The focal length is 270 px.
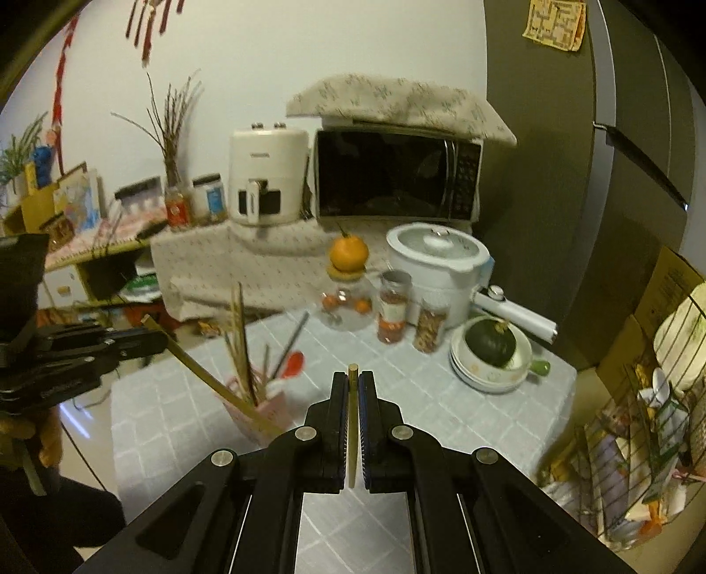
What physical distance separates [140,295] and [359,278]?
2.676 ft

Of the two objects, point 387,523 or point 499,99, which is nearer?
point 387,523

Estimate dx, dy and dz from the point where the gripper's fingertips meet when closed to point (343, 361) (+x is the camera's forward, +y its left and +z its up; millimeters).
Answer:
(397, 24, -62)

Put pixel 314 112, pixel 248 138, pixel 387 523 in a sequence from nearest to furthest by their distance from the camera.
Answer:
1. pixel 387 523
2. pixel 314 112
3. pixel 248 138

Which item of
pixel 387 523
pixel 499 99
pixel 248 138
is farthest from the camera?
pixel 499 99

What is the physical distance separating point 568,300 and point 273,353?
2.395ft

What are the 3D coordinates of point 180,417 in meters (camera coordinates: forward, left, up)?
(0.390, 0.314, -0.192)

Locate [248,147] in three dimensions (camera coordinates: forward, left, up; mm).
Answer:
(600, 289, 443)

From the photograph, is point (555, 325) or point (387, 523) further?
point (555, 325)

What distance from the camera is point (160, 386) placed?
0.435 m

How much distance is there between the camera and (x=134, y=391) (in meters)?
0.413

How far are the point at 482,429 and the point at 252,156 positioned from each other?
32.36 inches

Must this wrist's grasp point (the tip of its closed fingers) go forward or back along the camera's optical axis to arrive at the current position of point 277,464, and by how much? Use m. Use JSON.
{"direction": "back", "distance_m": 0.065}

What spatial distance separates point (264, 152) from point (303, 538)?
0.821m

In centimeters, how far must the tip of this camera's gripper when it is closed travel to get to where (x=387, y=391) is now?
36.2

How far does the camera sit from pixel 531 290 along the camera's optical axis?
699 millimetres

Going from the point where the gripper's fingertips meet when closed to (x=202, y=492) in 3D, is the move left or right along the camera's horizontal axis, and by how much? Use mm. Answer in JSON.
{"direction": "left", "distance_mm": 43}

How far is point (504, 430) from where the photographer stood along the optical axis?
0.388 m

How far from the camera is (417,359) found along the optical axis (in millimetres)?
533

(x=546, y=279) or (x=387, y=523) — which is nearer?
(x=387, y=523)

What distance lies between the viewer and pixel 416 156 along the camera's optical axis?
0.602 m

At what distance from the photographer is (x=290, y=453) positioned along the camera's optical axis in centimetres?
6.9

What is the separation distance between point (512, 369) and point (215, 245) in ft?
2.723

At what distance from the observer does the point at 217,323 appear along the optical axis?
0.794 metres

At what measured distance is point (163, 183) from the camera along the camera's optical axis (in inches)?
32.38

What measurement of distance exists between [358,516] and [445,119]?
2.694ft

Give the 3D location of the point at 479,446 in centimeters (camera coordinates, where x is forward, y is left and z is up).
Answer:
(37.1, -20.3, -22.0)
